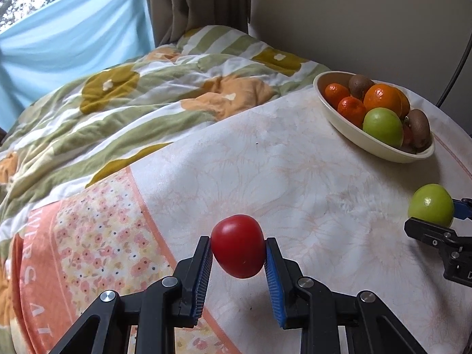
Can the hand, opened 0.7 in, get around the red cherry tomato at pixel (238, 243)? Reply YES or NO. NO
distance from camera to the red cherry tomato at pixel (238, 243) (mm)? Somewhere near 105 mm.
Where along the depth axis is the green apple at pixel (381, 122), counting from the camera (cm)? I'd estimate 17.6 cm.
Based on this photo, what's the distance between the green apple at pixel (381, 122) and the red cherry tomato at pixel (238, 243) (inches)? About 7.7 in, straight-line.
